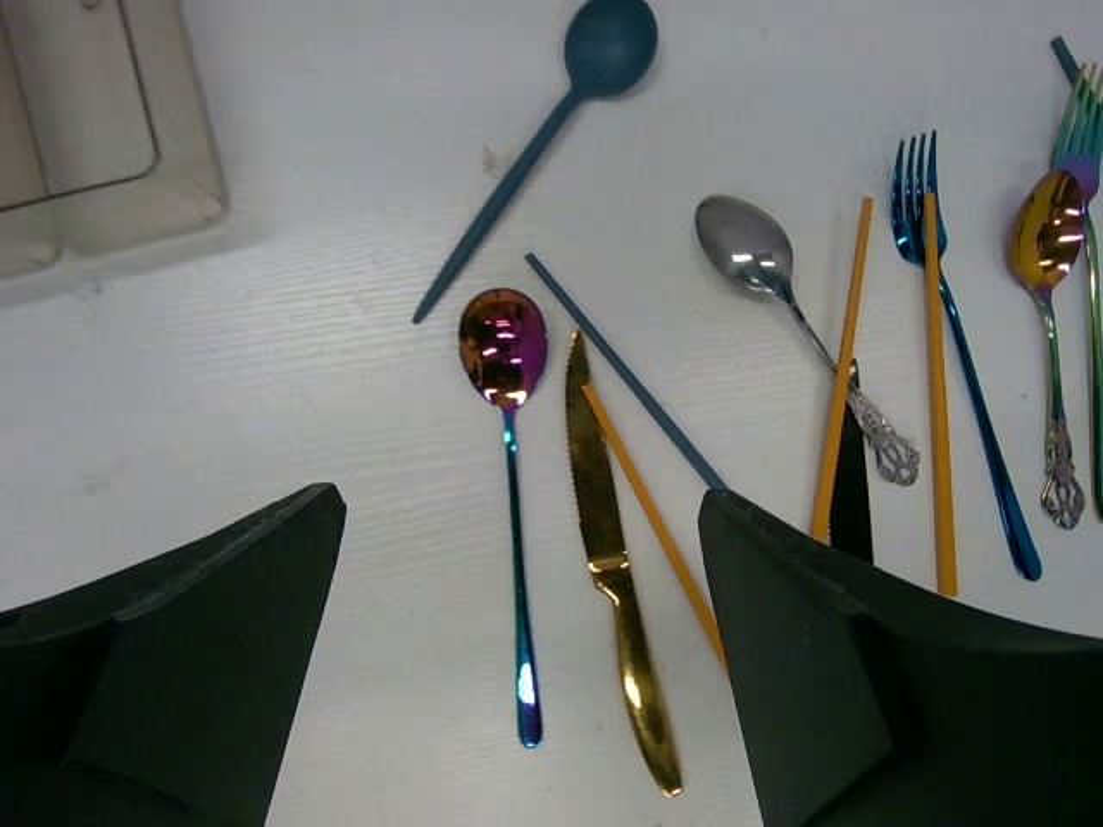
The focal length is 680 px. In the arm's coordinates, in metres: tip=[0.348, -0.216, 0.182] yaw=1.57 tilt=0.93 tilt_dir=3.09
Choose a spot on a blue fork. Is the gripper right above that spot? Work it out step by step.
Blue fork: pixel (914, 185)
Spot straight below the gripper: (510, 479)
Gap right in the picture ≈ 0.186 m
Gap up in the picture ≈ 0.137 m
Picture right, in the arm's axes = (cos(yaw), sin(yaw)) = (cos(1.57), sin(1.57)) = (0.001, 1.000)
Picture up, in the arm's axes = (-sin(yaw), cos(yaw)) = (-1.000, 0.001)
Move = gap right × picture right + gap up × picture up = 0.186 × (0.001, 1.000) + 0.137 × (-1.000, 0.001) = (-0.137, 0.186) m
New position = tip + move = (0.348, -0.216) + (-0.137, 0.186) = (0.211, -0.030) m
Length of the move = √((-0.137)² + 0.186²) = 0.231 m
Lined up (within 0.02 m)? 0.231 ≥ 0.02, so no
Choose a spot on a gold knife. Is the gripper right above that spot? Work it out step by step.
Gold knife: pixel (595, 495)
Spot straight below the gripper: (510, 479)
Gap right in the picture ≈ 0.038 m
Gap up in the picture ≈ -0.007 m
Picture right, in the arm's axes = (cos(yaw), sin(yaw)) = (cos(1.57), sin(1.57)) = (0.001, 1.000)
Picture up, in the arm's axes = (-sin(yaw), cos(yaw)) = (-1.000, 0.001)
Move = gap right × picture right + gap up × picture up = 0.038 × (0.001, 1.000) + (-0.007) × (-1.000, 0.001) = (0.007, 0.038) m
New position = tip + move = (0.348, -0.216) + (0.007, 0.038) = (0.355, -0.178) m
Length of the move = √(0.007² + 0.038²) = 0.039 m
Lined up (within 0.02 m)? 0.039 ≥ 0.02, so no
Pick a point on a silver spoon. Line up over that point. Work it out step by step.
Silver spoon: pixel (745, 242)
Spot straight below the gripper: (510, 479)
Gap right in the picture ≈ 0.103 m
Gap up in the picture ≈ 0.106 m
Picture right, in the arm's axes = (cos(yaw), sin(yaw)) = (cos(1.57), sin(1.57)) = (0.001, 1.000)
Picture up, in the arm's axes = (-sin(yaw), cos(yaw)) = (-1.000, 0.001)
Move = gap right × picture right + gap up × picture up = 0.103 × (0.001, 1.000) + 0.106 × (-1.000, 0.001) = (-0.106, 0.103) m
New position = tip + move = (0.348, -0.216) + (-0.106, 0.103) = (0.242, -0.113) m
Length of the move = √((-0.106)² + 0.103²) = 0.148 m
Lined up to begin with (within 0.02 m)? 0.148 ≥ 0.02, so no
